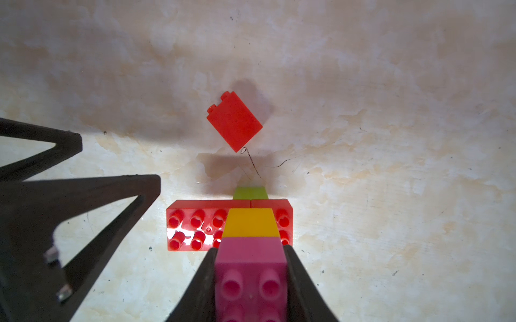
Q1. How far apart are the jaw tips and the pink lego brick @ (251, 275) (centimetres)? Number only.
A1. 1.8

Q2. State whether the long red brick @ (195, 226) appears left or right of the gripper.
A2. left

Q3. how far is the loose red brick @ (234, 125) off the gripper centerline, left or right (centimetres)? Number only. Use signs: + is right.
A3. -1.6

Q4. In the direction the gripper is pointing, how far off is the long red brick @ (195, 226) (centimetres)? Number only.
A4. 3.5

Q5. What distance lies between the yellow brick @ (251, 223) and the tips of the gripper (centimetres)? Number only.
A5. 1.9

